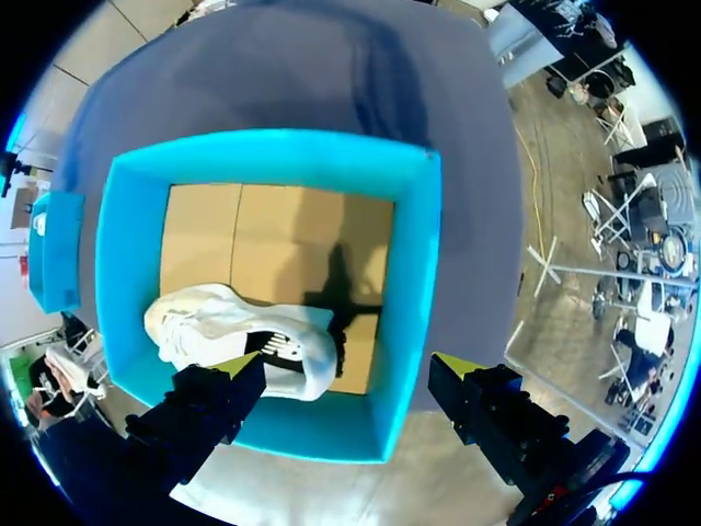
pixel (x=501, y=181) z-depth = 30.3 centimetres
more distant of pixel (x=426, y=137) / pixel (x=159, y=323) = Pixel (x=426, y=137)
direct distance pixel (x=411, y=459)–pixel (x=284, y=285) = 177.7 centimetres
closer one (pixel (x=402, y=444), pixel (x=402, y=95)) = Pixel (x=402, y=95)
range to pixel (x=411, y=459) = 124.1 centimetres
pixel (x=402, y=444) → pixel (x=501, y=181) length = 164.4 centimetres
